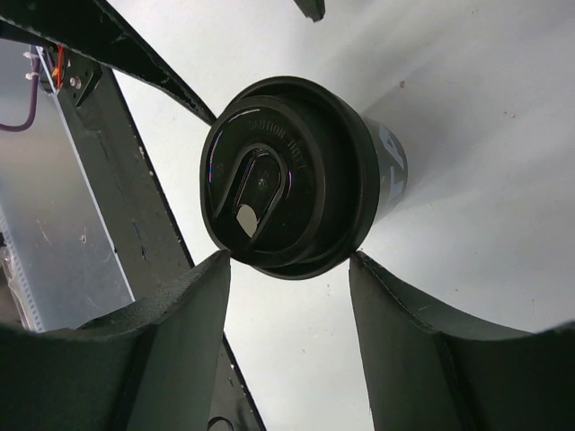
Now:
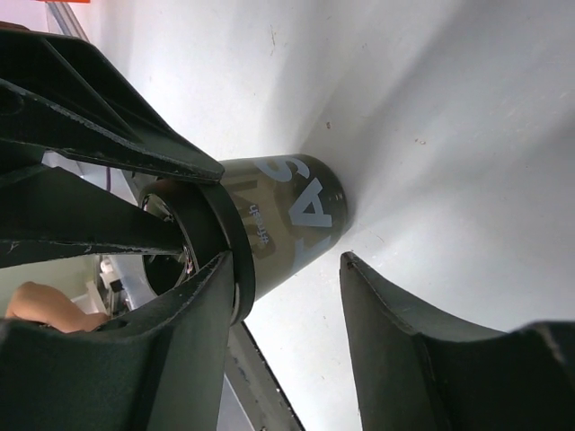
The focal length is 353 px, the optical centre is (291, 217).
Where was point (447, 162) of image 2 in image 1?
[533, 138]
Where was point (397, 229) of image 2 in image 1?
[454, 198]
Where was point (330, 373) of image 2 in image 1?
[315, 345]
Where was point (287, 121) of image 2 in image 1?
[349, 73]
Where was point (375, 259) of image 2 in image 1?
[416, 226]
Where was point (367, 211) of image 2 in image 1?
[423, 177]
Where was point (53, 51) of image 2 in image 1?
moved
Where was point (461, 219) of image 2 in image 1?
[530, 194]
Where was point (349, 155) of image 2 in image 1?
[418, 119]
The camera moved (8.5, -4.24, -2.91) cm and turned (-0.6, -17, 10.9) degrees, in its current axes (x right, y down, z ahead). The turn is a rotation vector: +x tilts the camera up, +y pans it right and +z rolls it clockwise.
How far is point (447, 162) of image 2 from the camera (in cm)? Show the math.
Match in image 1: (533, 138)
Lens distortion: small
Corrected for the turn = (533, 138) rotated by (0.6, 17, -10.9) degrees = (705, 38)
Shift in x = 705 − 447 = 258 px
Pixels from centre = 705 − 291 = 414 px
Depth = (focal length × move right − pixels from centre × move ahead) ÷ shift = (353 × 8.5 − 414 × (-2.91)) ÷ 258 = (3000.5 − (-1204.74)) ÷ 258 = 4205.24 ÷ 258 = 16.3 cm
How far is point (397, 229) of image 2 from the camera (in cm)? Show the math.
Match in image 1: (454, 198)
Lens distortion: small
Corrected for the turn = (454, 198) rotated by (0.6, 17, -10.9) degrees = (597, 141)
Shift in x = 597 − 397 = 200 px
Pixels from centre = 597 − 291 = 306 px
Depth = (focal length × move right − pixels from centre × move ahead) ÷ shift = (353 × 8.5 − 306 × (-2.91)) ÷ 200 = (3000.5 − (-890.46)) ÷ 200 = 3890.96 ÷ 200 = 19.5 cm
